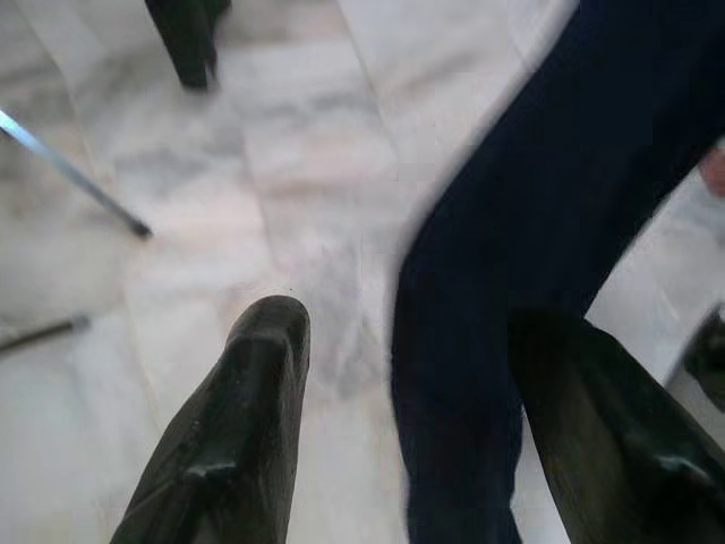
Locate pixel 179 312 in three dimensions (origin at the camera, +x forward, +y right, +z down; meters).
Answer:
(0.802, -0.328, 0.066)

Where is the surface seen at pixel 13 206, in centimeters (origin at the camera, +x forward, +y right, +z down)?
(91.2, -70.9, -13.7)

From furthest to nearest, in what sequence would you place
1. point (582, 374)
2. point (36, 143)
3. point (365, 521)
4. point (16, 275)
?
point (16, 275), point (36, 143), point (365, 521), point (582, 374)

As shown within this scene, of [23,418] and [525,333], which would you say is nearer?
[525,333]

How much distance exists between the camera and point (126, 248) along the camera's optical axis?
857 millimetres

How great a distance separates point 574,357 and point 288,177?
2.828ft

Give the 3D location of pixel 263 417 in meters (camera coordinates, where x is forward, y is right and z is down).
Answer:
(0.061, -0.014, 0.019)

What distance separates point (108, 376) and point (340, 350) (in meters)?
0.398

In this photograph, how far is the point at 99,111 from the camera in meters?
1.003

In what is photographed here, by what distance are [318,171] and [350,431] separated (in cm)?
48.3

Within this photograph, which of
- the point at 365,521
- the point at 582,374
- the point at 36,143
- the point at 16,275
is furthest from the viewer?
the point at 16,275

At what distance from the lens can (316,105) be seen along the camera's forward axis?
3.139ft

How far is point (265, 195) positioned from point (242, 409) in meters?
0.854

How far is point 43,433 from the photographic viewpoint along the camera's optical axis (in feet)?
2.472

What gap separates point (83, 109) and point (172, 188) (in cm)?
33.5

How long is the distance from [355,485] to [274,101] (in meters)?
0.763

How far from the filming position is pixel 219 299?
804mm

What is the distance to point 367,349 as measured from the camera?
0.744 metres

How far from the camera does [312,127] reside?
935 millimetres

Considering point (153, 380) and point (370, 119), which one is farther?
point (370, 119)

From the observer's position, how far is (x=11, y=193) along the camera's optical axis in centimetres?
92.6

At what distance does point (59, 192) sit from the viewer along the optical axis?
0.918 m
